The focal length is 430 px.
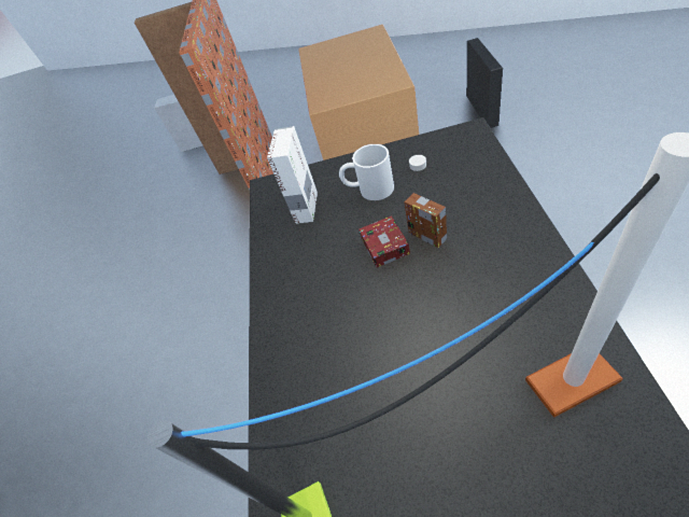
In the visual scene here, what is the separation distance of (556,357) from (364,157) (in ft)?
1.732

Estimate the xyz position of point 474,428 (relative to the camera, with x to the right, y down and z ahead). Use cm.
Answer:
(17.9, 23.4, 59.1)

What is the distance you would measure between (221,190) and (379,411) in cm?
242.5

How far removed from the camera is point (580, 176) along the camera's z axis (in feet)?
6.837

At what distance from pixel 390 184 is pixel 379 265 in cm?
19.9

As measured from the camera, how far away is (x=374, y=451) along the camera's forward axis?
0.599 m

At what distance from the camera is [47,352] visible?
2.103m

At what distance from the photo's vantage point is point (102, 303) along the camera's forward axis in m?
2.237

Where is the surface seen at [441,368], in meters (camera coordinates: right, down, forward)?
(0.148, 0.168, 0.653)

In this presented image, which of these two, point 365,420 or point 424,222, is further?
point 424,222

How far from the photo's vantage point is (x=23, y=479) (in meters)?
1.710

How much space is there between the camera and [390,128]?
7.442ft

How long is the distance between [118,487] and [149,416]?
265 mm

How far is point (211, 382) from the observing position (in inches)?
71.00

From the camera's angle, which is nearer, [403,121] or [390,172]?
[390,172]

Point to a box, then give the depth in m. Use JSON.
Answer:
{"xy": [384, 241], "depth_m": 0.796}

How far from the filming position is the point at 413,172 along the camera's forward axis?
94.4 cm

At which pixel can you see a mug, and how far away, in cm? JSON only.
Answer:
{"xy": [371, 177], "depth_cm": 86.5}

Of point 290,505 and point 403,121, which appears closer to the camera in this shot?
point 290,505
